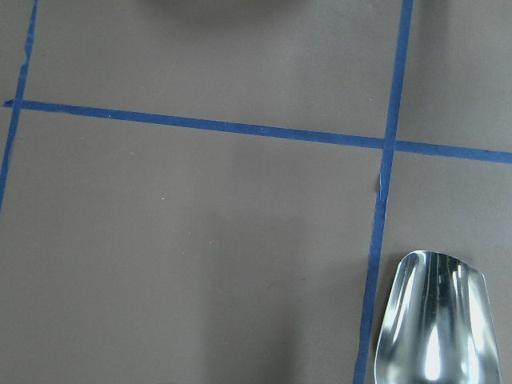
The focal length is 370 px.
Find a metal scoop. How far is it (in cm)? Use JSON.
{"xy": [436, 339], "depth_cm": 31.4}
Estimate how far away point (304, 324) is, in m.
0.348
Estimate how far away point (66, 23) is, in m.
0.411
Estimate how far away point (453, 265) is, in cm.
32.4
